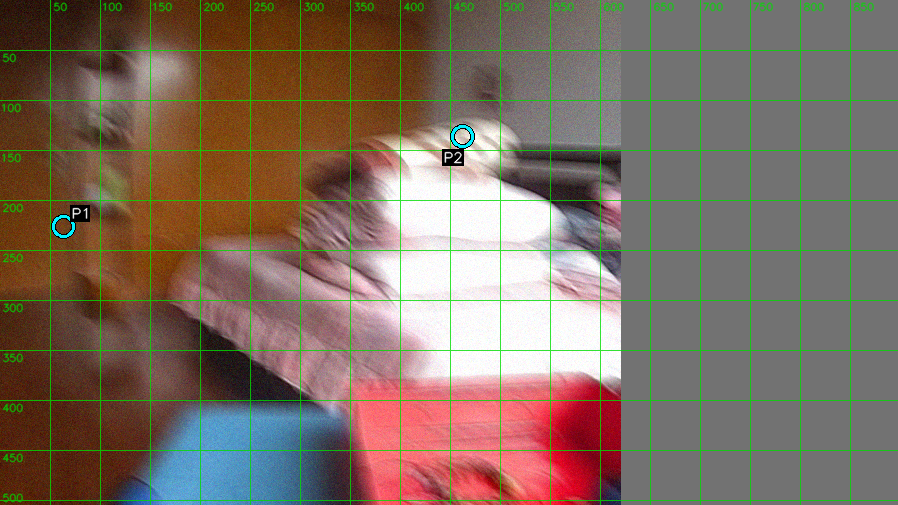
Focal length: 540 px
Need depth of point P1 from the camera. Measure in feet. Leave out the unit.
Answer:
11.6
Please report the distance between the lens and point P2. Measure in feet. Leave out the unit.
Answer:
4.6
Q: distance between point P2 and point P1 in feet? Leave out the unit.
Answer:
10.0
